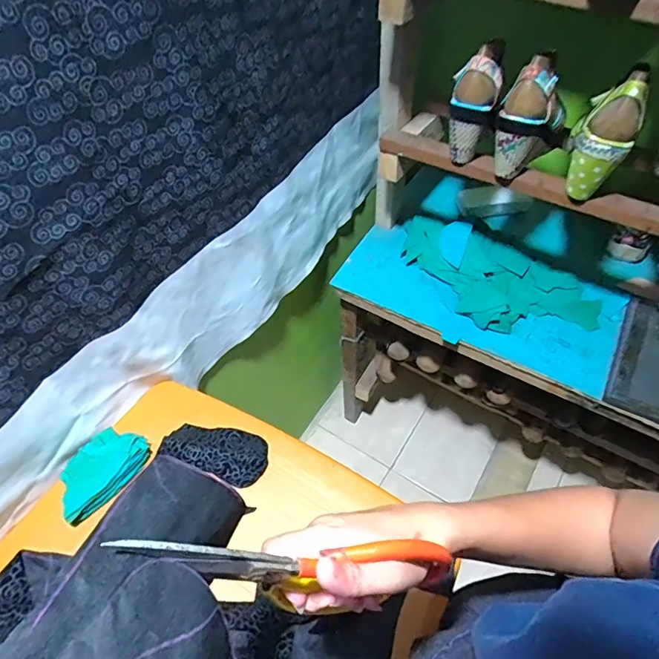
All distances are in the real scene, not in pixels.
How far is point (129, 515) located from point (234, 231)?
0.474 m

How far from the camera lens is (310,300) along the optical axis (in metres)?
1.032

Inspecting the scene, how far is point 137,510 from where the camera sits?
23.7 centimetres

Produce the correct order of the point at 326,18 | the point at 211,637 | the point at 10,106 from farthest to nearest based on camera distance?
the point at 326,18
the point at 10,106
the point at 211,637

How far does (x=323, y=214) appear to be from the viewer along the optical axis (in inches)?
33.99

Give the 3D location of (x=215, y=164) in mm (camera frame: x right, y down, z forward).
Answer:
(-135, -196, 565)

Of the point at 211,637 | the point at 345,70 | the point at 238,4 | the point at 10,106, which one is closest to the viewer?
the point at 211,637

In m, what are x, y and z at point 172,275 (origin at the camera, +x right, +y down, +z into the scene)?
(-0.200, -0.069, 0.607)

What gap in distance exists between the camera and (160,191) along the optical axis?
1.717 feet

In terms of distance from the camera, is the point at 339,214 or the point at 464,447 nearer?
the point at 339,214

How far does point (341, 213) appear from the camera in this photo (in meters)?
0.928

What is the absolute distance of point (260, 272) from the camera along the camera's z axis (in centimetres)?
75.4

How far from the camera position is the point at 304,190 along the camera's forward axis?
2.522 ft

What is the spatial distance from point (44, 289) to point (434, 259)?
64.7cm

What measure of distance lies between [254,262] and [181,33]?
0.328 meters

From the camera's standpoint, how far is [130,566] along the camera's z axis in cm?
22.4

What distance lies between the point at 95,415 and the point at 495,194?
822mm

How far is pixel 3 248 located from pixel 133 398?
0.306 meters

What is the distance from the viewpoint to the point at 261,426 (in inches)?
24.79

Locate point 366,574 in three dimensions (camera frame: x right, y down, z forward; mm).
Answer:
(20, 135, 263)

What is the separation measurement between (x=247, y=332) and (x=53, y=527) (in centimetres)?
39.0

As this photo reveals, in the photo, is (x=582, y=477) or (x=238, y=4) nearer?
(x=238, y=4)
